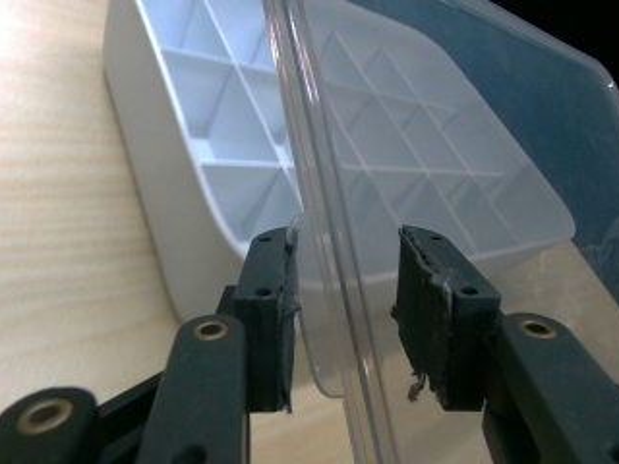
1. Which sits closer to the camera, the surface at 542,335 or the surface at 24,82, in this frame?
the surface at 542,335
2. Is the gap between the camera and the surface at 575,145 smaller than 20cm?
no
3. Quick one: depth of the surface at 171,341?
19cm
4. Estimate depth: the surface at 422,157.
17cm
5. Straight-line distance, the surface at 575,145 to the surface at 171,341?
24cm
